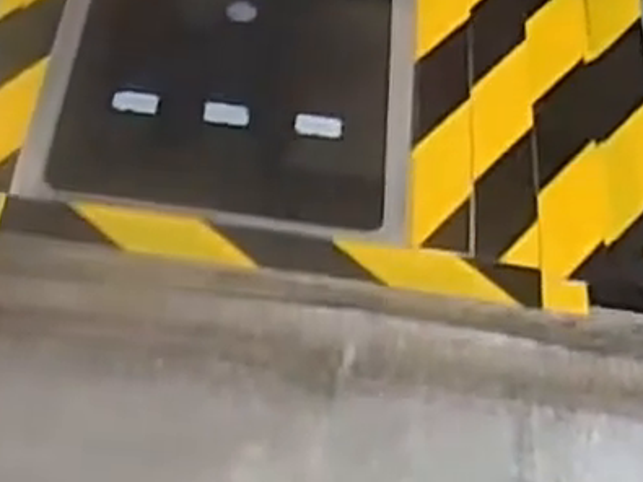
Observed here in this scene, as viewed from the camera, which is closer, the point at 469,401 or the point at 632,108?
the point at 469,401

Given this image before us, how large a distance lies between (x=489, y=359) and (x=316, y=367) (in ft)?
0.33

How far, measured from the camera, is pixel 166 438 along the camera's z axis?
25.83 inches

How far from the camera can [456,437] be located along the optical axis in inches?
26.89

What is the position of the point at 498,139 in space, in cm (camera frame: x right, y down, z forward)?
(11.4, -6.6, 74.8)

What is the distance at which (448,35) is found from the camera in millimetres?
800

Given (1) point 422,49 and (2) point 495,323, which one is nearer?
(2) point 495,323

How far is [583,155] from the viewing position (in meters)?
0.75

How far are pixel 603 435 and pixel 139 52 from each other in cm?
37.8

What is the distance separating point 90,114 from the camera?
715 millimetres

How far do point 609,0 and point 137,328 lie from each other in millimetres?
424

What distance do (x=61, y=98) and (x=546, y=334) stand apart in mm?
334

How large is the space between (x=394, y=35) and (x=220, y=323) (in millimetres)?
252

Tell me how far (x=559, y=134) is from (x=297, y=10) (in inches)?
7.79

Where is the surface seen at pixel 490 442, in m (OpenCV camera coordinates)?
(0.098, 0.117, 0.684)

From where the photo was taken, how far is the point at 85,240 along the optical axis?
0.67 metres

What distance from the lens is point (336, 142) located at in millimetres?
733

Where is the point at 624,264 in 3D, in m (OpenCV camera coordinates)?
(0.180, 0.013, 0.704)

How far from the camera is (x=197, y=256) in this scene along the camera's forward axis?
67.2 centimetres

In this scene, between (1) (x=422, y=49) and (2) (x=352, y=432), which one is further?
(1) (x=422, y=49)

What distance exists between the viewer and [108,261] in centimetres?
66.8
